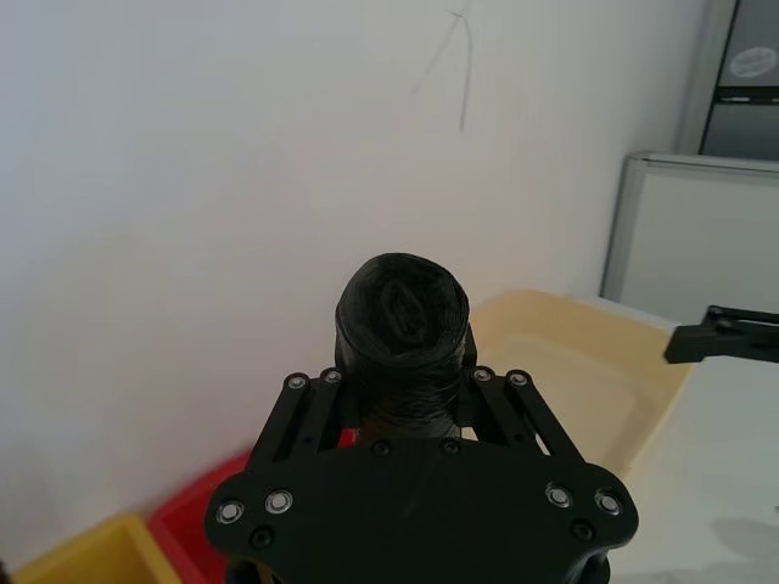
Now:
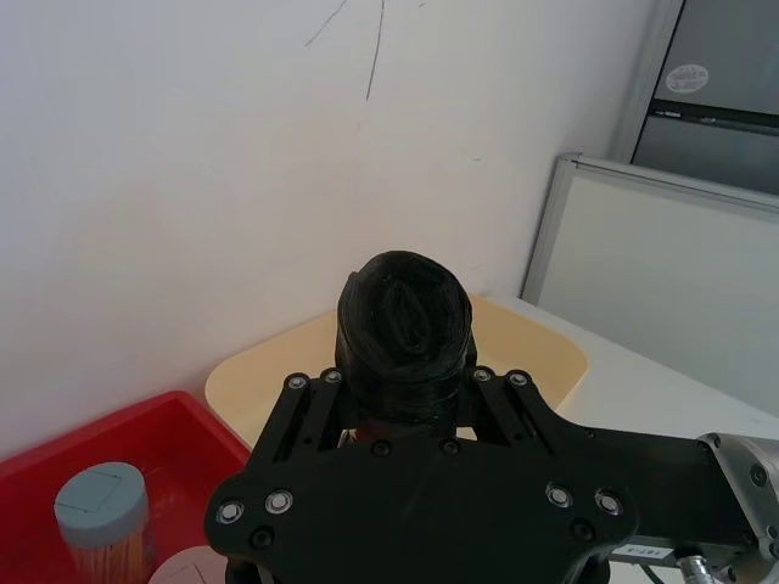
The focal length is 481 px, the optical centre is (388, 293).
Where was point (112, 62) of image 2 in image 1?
[273, 136]
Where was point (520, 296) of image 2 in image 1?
[600, 294]
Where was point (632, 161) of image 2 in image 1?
[701, 150]
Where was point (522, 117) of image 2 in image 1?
[593, 125]
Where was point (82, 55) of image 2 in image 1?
[253, 135]
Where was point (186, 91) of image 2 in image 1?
[325, 150]
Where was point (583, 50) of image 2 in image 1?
[644, 52]
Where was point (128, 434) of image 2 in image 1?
hidden
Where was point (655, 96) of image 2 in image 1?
[719, 84]
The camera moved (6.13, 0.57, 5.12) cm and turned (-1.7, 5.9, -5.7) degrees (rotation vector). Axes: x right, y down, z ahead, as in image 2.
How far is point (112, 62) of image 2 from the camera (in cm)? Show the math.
In image 1: (273, 136)
Lens distortion: small
With the camera's turn undone = (273, 136) rotated by (1.7, -5.9, 5.7) degrees = (235, 102)
Disparity in x = 235 - 112 = 123 px
Pixels from centre = 235 - 388 = -153 px
Depth = (focal length * move right - pixels from centre * move ahead) / disparity = (481 * 6.13 - (-153) * 5.12) / 123 = (2948.53 - (-783.36)) / 123 = 3731.89 / 123 = 30.3 cm
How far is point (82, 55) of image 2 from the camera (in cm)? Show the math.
In image 1: (253, 135)
Lens distortion: small
With the camera's turn undone = (253, 135) rotated by (1.7, -5.9, 5.7) degrees = (214, 98)
Disparity in x = 214 - 82 = 132 px
Pixels from centre = 214 - 388 = -174 px
Depth = (focal length * move right - pixels from centre * move ahead) / disparity = (481 * 6.13 - (-174) * 5.12) / 132 = (2948.53 - (-890.88)) / 132 = 3839.41 / 132 = 29.1 cm
